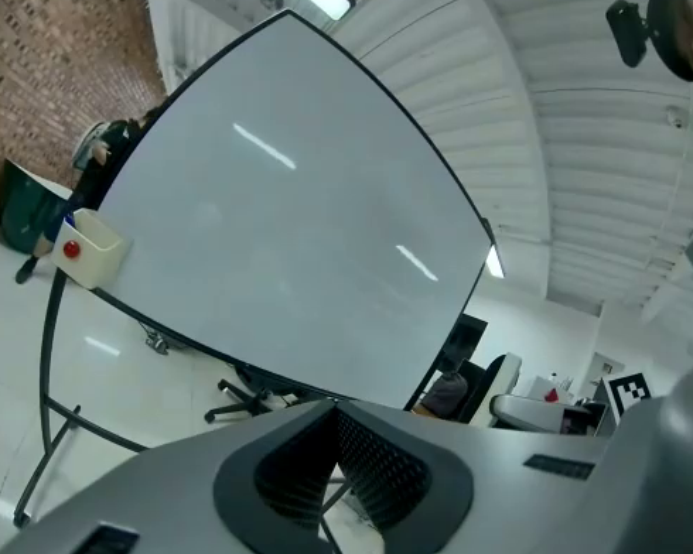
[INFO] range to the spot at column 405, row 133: 60.6 centimeters
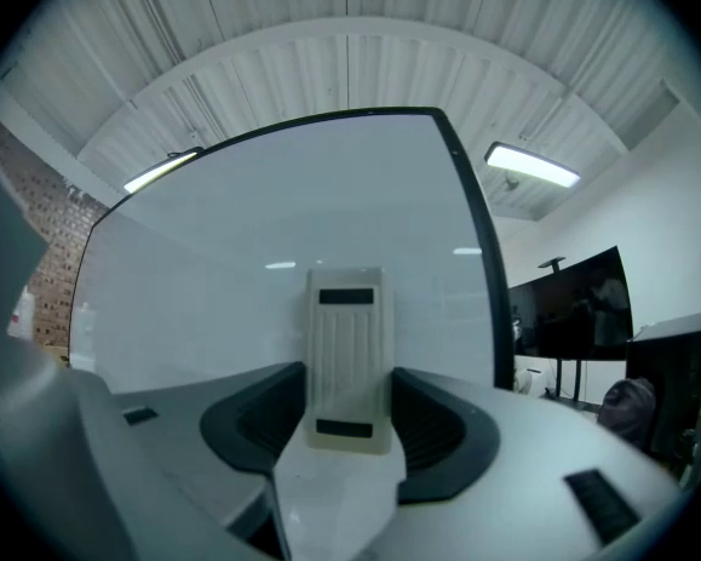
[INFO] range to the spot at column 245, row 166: 19.6 centimeters
